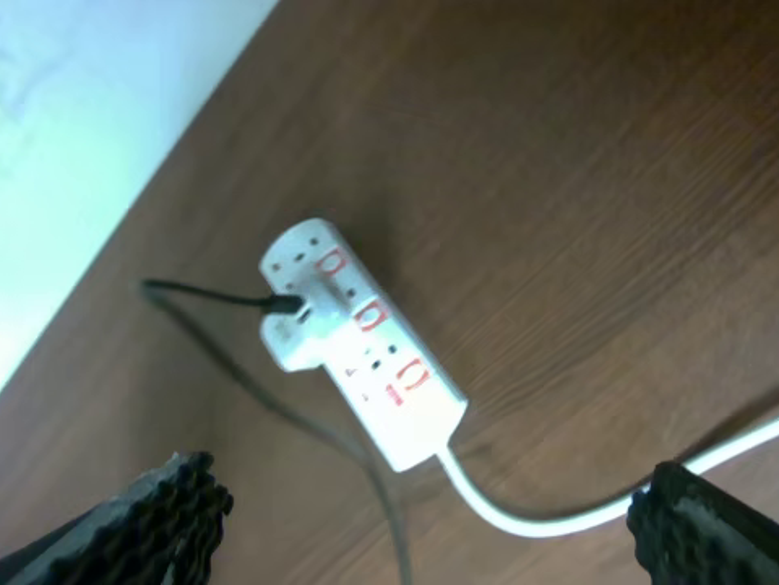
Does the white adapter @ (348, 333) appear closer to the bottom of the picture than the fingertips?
No.
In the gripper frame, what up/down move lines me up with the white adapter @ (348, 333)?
Move the gripper 0.119 meters down.
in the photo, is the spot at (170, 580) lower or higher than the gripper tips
The spot at (170, 580) is lower in the photo.
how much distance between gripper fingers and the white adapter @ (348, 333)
0.300 meters in a straight line.
